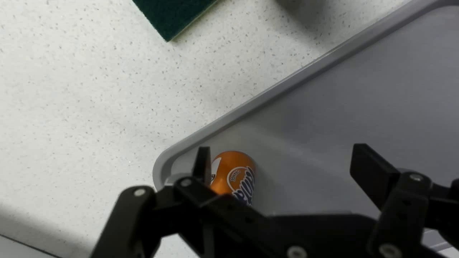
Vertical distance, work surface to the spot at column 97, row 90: 0.0 in
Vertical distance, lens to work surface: 11.2 in
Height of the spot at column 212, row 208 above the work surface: 8.5 in
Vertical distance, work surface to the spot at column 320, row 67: 0.7 in
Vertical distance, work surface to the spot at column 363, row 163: 6.1 in
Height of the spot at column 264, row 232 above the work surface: 9.0 in
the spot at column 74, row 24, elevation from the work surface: 0.0 in
